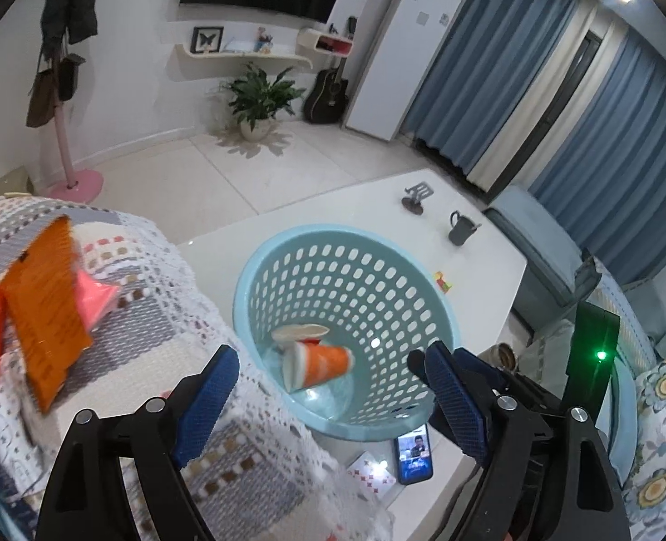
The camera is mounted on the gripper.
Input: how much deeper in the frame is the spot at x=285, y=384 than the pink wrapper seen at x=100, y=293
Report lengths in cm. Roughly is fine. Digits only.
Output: 33
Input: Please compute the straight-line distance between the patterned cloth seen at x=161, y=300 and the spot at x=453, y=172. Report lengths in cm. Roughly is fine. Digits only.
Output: 274
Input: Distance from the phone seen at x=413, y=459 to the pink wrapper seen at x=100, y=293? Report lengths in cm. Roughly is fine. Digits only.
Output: 52
